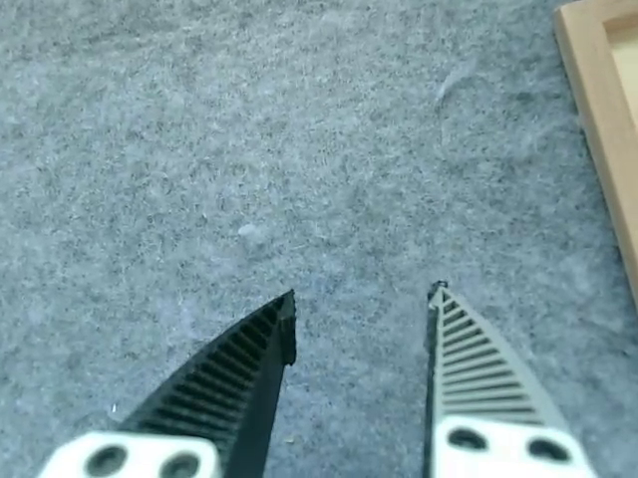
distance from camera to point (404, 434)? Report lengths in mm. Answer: 141 mm
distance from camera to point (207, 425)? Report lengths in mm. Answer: 83 mm
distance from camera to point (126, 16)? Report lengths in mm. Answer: 187 mm
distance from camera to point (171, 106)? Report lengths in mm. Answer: 177 mm
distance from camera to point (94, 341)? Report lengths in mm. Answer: 171 mm
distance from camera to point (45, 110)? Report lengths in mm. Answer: 192 mm
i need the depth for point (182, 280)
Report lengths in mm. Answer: 165 mm
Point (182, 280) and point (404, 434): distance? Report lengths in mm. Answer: 92 mm
